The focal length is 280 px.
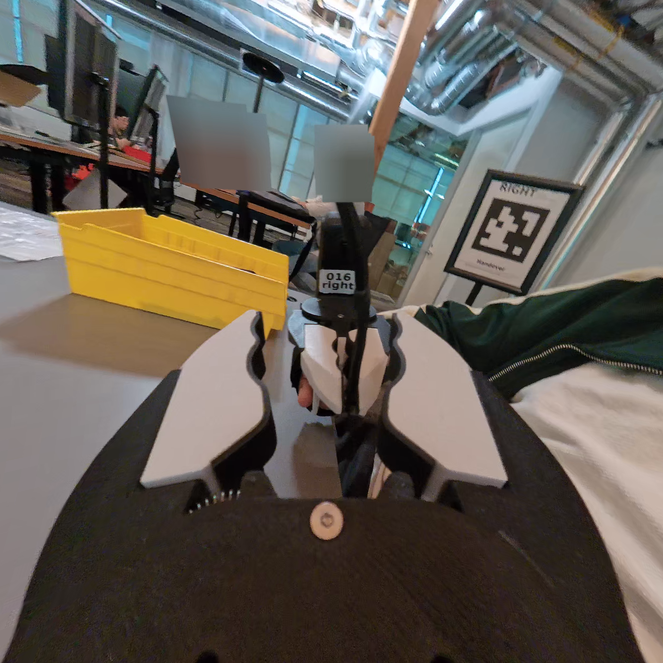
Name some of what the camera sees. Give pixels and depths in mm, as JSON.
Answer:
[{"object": "yellow bin", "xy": [172, 265], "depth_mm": 364}, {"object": "framed sign", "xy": [509, 229], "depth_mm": 817}, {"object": "strap", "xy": [358, 358], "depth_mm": 168}]

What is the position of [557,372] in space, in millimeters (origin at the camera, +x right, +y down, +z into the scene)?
(261, 48, 320)

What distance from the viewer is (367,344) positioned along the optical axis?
22.0 cm

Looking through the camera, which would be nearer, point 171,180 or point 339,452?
point 339,452

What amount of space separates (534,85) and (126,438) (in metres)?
3.956

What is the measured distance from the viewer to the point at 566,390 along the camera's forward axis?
27.5 cm

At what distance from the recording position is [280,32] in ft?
12.861

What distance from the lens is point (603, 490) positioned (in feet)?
0.677

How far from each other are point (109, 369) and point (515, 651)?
1.134ft

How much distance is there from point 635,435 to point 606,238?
9.558ft

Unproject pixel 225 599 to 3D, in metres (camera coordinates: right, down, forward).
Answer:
(-0.016, 0.040, 0.041)

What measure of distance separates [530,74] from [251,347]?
3905 mm

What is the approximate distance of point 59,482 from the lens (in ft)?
0.590

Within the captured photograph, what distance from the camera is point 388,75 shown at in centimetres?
243.7

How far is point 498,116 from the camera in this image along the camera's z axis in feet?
9.760

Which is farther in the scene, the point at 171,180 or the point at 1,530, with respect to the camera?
the point at 171,180

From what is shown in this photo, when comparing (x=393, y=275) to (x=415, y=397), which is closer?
(x=415, y=397)

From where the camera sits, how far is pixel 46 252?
1.478 ft
